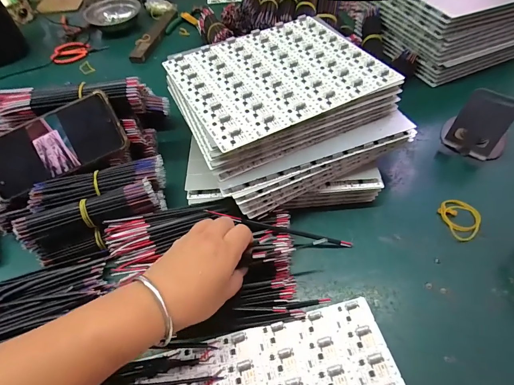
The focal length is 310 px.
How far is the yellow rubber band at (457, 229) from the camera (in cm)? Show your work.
Opposite edges: (445, 200), (472, 239)
Actual size ≈ 5.8 cm
Size in the image = √((472 - 445)² + (239 - 200)²) = 47 px
Distance = focal length × actual size / size in the image = 310 × 5.8 / 47 = 38.3 cm
